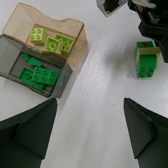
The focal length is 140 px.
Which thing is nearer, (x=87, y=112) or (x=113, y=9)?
(x=113, y=9)

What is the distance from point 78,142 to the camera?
28.7 cm

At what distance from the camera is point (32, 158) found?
9.4cm

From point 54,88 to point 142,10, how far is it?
187mm

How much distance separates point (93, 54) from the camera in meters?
0.321

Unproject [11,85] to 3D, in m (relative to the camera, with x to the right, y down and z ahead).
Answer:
(-0.174, 0.004, 0.344)

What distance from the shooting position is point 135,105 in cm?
11.1

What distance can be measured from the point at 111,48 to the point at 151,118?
0.838ft

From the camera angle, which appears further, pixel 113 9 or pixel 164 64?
pixel 164 64

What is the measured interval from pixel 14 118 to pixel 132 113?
0.088 m

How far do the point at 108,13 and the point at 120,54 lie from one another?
13.3cm

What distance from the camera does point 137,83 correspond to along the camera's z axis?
0.289 meters

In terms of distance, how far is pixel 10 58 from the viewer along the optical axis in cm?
34.0

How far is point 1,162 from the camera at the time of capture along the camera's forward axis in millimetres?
69

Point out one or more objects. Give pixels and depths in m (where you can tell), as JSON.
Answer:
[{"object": "table", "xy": [104, 87], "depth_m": 0.300}, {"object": "orange bin", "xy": [76, 45]}]

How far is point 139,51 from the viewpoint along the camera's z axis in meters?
0.263

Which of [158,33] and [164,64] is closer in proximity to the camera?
[158,33]

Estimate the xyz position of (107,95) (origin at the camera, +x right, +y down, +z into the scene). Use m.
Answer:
(0.051, 0.025, 0.296)
